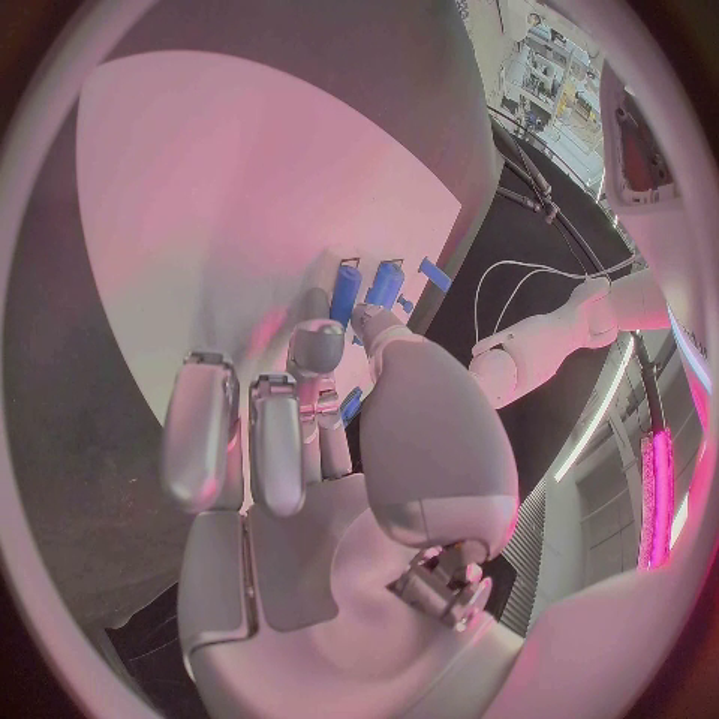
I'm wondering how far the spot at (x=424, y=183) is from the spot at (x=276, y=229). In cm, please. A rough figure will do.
15 cm
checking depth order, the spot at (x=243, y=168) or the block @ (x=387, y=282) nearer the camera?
the spot at (x=243, y=168)
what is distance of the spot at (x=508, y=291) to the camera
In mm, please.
559 mm
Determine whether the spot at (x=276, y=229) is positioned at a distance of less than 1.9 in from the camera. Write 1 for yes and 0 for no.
0
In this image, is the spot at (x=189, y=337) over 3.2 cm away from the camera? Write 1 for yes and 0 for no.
1
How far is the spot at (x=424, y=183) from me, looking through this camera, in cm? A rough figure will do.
16 cm
